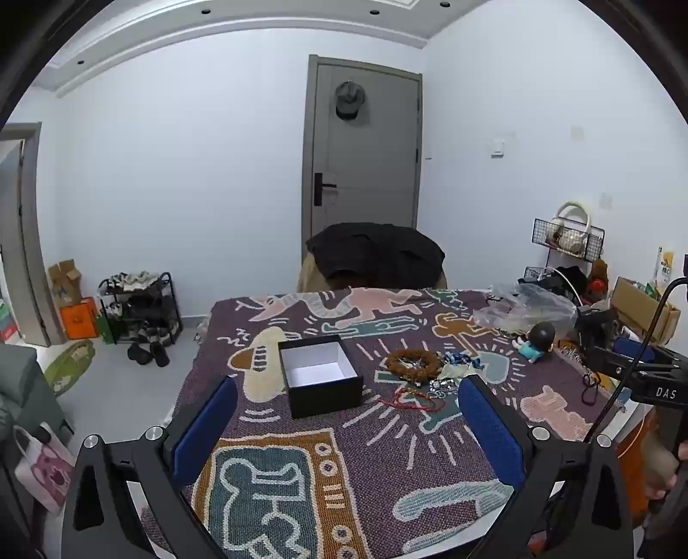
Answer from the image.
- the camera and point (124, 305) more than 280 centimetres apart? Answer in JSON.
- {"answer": false}
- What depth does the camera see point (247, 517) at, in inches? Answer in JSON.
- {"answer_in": 7.6}
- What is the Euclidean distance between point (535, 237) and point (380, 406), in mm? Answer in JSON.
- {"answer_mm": 874}
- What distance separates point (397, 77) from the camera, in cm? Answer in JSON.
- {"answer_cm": 146.6}
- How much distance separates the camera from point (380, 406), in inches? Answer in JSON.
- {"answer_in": 14.5}
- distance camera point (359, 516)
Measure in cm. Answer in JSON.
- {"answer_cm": 20.9}
